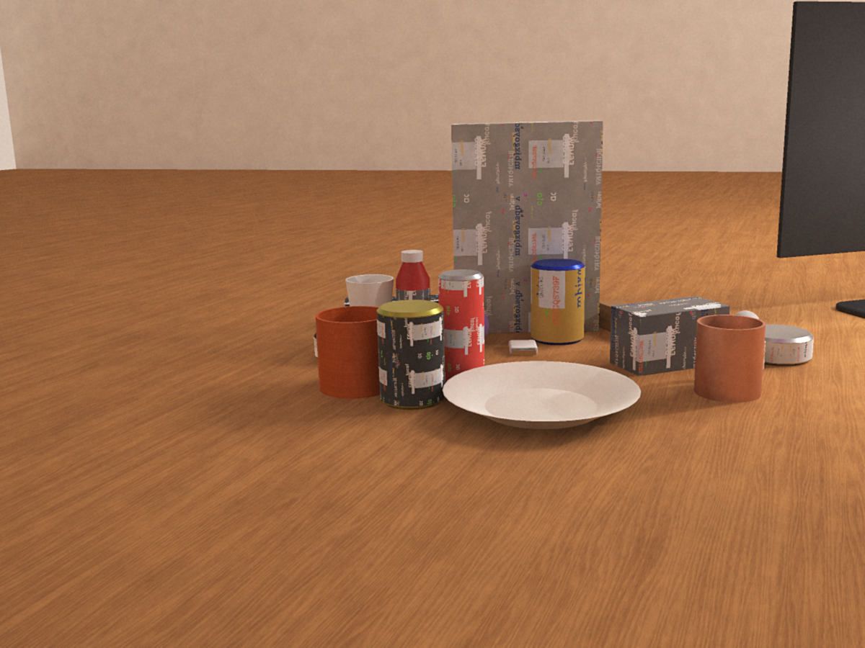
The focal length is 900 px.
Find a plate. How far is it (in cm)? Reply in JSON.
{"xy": [541, 393], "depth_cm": 102.1}
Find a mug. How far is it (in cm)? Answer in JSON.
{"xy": [348, 352], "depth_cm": 102.0}
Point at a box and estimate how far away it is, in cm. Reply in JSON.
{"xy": [526, 209], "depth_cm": 126.9}
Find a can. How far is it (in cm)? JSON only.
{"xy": [787, 345], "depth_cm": 110.5}
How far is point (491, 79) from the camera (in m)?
4.511
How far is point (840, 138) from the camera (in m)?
1.247
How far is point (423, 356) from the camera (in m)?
0.973
